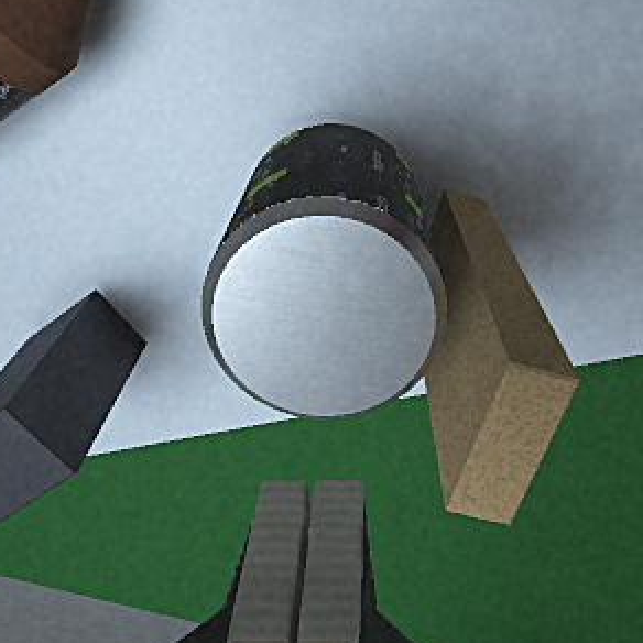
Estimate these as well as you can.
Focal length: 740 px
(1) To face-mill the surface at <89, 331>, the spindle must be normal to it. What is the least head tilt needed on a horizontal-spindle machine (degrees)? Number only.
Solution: 0
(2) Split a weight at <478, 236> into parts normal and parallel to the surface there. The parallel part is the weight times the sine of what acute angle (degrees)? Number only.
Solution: 90
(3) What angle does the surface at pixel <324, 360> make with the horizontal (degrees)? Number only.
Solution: 0
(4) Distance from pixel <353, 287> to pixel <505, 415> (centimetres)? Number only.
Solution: 6
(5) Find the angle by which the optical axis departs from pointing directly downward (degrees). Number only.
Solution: 26
